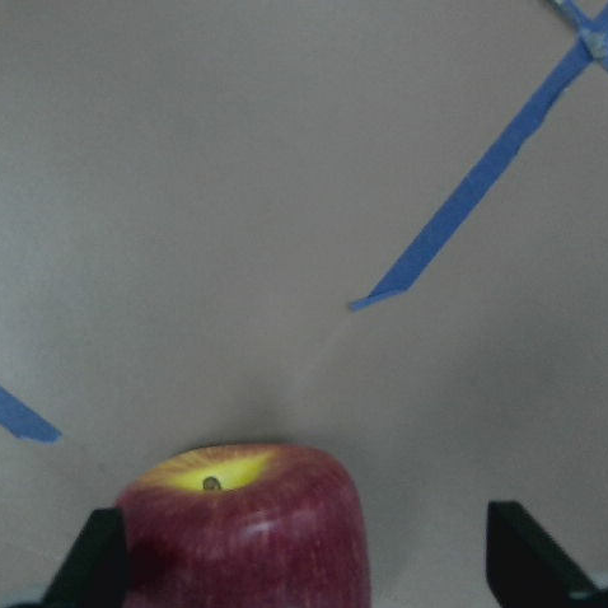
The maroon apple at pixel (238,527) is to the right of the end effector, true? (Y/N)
N
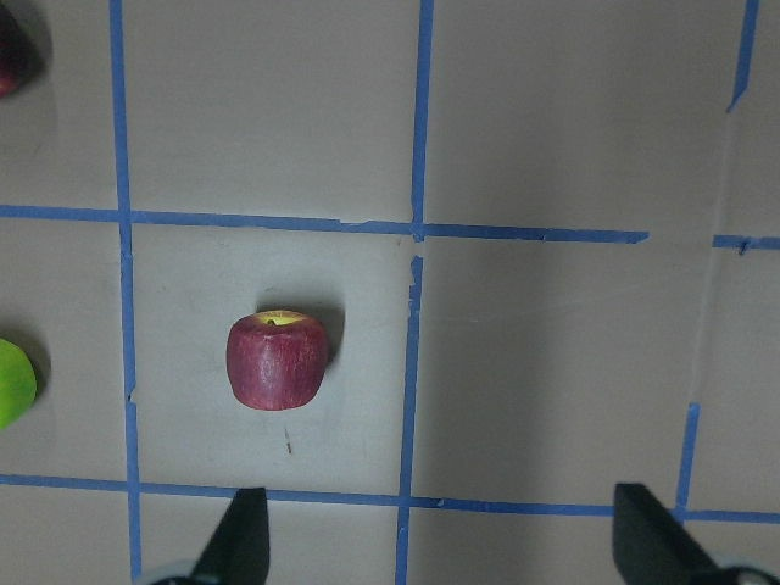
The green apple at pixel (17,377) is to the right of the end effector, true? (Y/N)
N
